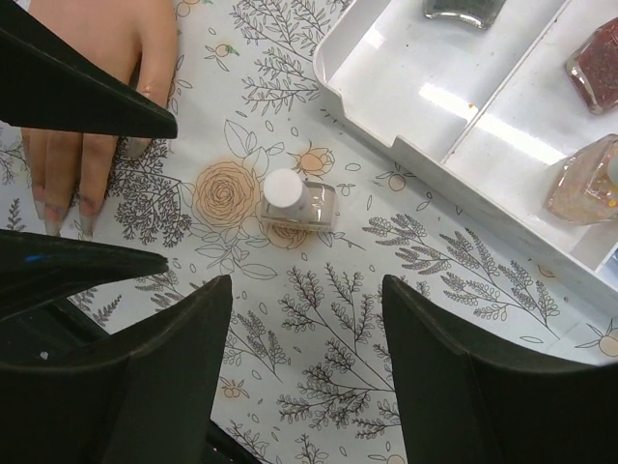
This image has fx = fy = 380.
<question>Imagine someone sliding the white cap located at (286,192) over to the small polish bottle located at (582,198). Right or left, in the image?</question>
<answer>Right.</answer>
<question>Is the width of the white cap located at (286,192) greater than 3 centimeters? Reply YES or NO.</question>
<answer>NO.</answer>
